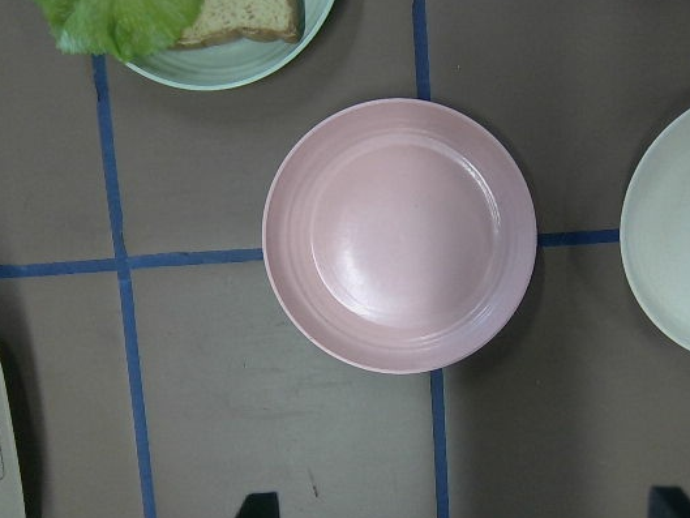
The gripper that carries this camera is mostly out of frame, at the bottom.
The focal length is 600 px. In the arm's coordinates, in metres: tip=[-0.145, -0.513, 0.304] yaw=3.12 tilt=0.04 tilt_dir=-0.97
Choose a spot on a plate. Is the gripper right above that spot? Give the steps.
Plate: at (399, 235)
Going straight down, the gripper lands at: (440, 326)
Offset right in the picture ≈ -0.031 m
Offset up in the picture ≈ 0.071 m
Picture right, in the arm's axes = (cos(yaw), sin(yaw)) = (cos(3.12), sin(3.12)) = (-1.000, 0.022)
Picture up, in the arm's axes = (-sin(yaw), cos(yaw)) = (-0.022, -1.000)
Move = offset right × picture right + offset up × picture up = -0.031 × (-1.000, 0.022) + 0.071 × (-0.022, -1.000) = (0.029, -0.072) m
Target = tip + move = (-0.145, -0.513) + (0.029, -0.072) = (-0.116, -0.585) m
Length of the move = √(0.029² + (-0.072)²) = 0.078 m
Lined up (within 0.02 m)? 0.078 ≥ 0.02, so no
